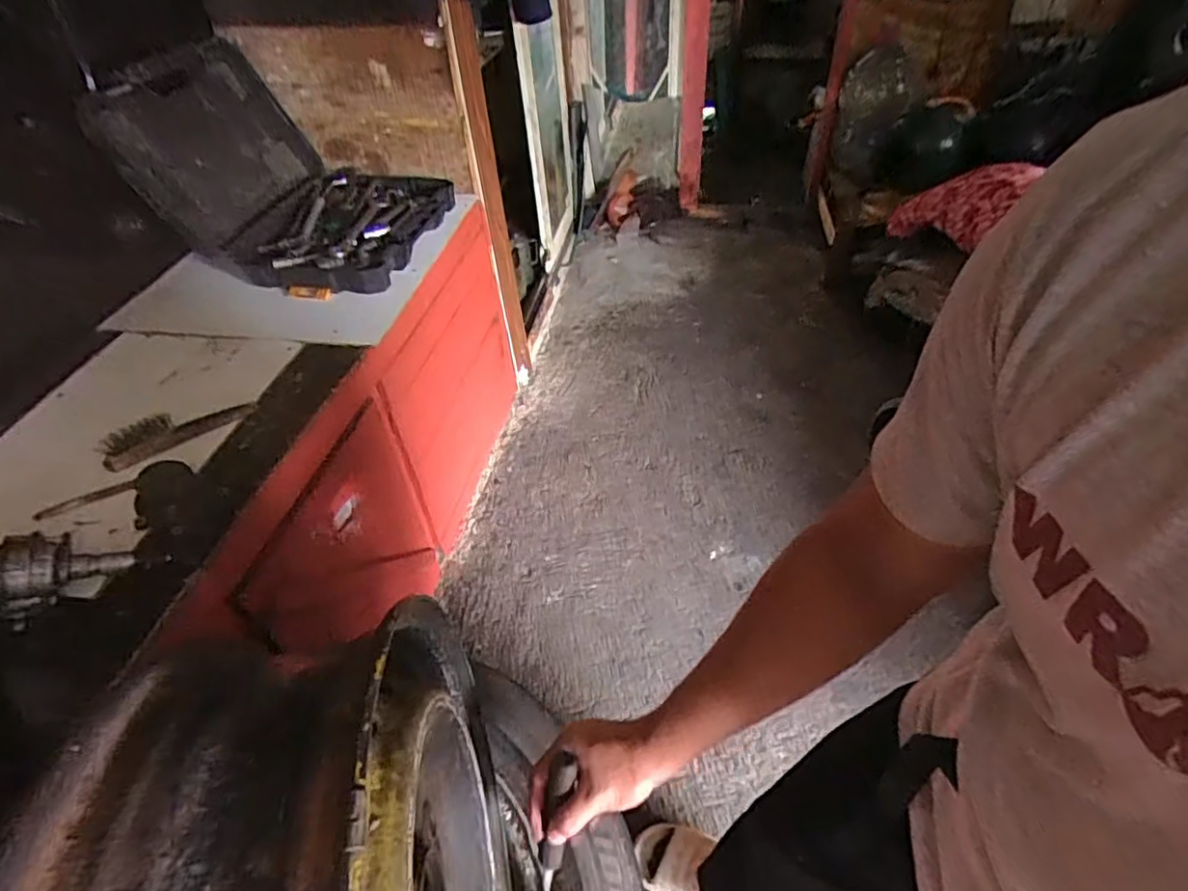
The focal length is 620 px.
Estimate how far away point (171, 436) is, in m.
0.915
